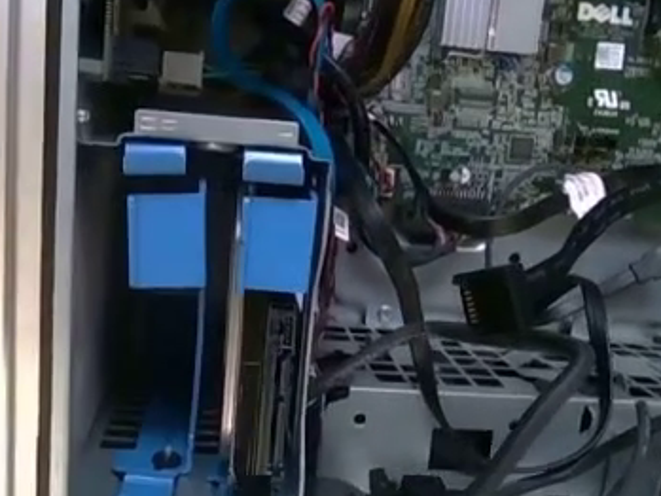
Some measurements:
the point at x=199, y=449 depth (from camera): 255 mm.
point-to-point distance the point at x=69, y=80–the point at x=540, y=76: 234 mm.
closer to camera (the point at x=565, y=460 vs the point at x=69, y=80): The point at x=69, y=80.
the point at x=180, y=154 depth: 197 mm.
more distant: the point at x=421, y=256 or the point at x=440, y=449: The point at x=421, y=256.
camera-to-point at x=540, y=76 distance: 349 mm.
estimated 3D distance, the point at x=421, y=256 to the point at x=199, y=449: 144 mm.
